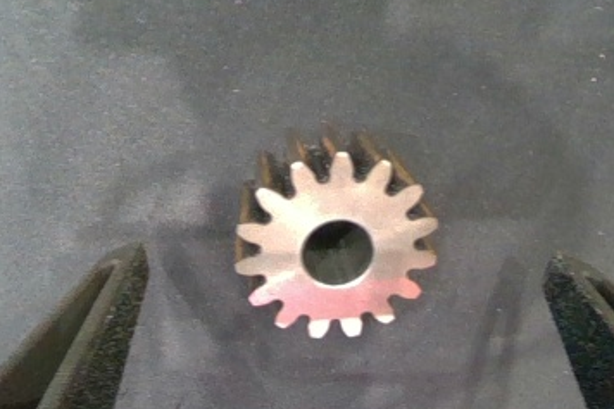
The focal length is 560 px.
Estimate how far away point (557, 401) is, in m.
0.18
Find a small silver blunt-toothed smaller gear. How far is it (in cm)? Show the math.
Pixel: (328, 202)
Endpoints: (237, 233), (430, 233)
Apparent span = 430 - 237 = 193 px
Physical span ≈ 4.0 cm
Depth = focal length · physical span / apparent span = 560 · 4.0 / 193 = 11.6 cm
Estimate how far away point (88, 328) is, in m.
0.10
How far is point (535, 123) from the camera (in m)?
0.13
